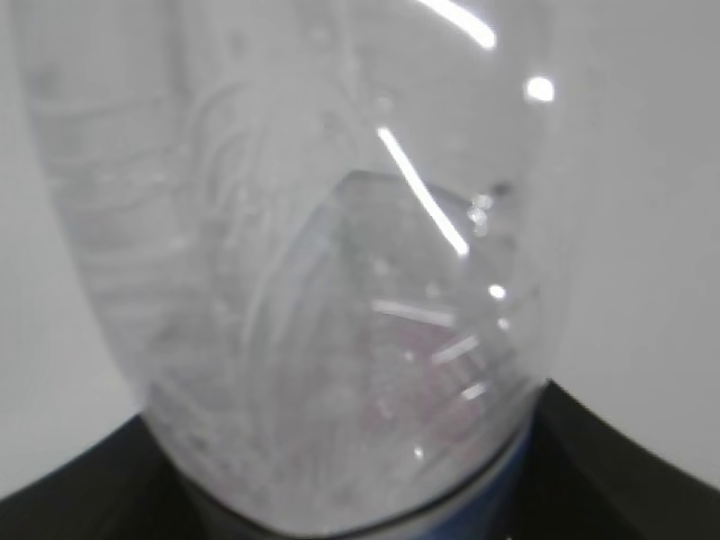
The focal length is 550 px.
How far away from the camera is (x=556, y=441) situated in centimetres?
8.1

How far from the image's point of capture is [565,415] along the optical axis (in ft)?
0.287

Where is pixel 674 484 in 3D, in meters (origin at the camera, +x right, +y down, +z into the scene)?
(0.039, 0.029, 0.069)

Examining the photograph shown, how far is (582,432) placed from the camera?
0.083 metres

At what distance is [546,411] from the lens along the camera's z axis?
0.290ft

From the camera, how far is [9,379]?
17.2 centimetres

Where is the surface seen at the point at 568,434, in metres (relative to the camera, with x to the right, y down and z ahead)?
(0.030, 0.027, 0.082)

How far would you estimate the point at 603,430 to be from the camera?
0.084m

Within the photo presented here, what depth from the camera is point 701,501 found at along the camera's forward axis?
6.5cm

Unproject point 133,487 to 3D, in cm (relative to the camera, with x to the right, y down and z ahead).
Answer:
(-2.9, 3.0, 6.9)

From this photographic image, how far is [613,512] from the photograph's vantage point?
6.3 centimetres

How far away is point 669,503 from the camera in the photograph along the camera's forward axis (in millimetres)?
64
